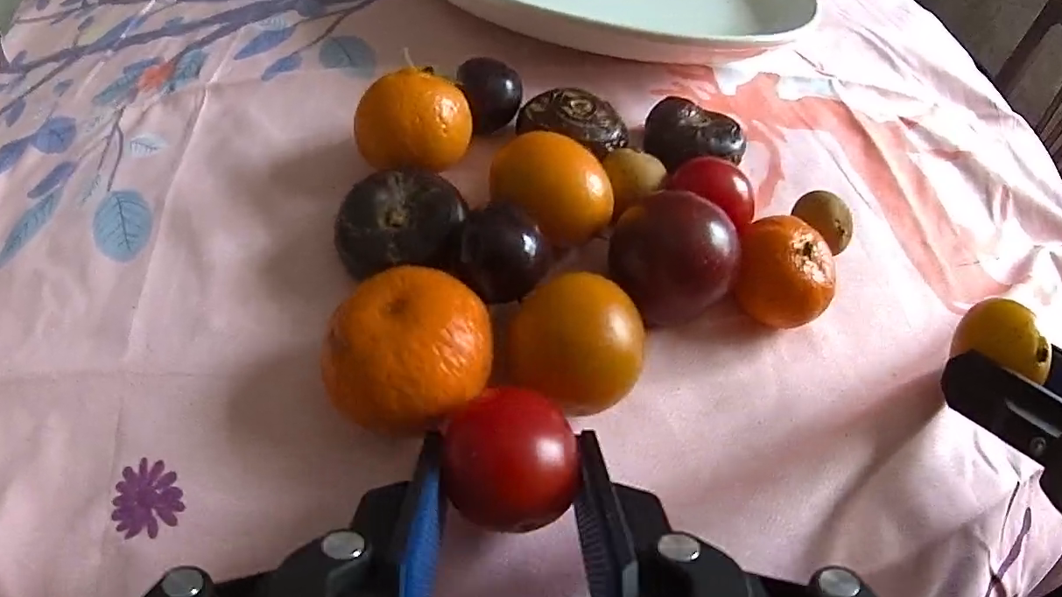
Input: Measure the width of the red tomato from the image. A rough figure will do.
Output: About 3cm.
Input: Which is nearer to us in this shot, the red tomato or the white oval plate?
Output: The red tomato.
